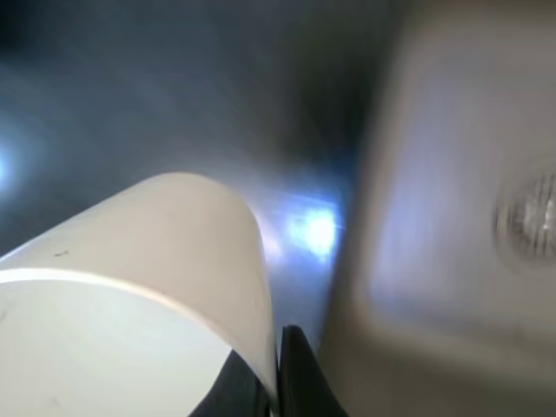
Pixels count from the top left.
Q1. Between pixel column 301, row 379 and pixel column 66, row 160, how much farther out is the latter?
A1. Around 206mm

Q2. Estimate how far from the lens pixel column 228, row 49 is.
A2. Around 238mm

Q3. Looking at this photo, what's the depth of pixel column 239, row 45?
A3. Around 236mm

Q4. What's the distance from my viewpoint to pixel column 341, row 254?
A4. Around 256mm

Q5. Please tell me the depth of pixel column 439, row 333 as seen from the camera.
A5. Around 256mm

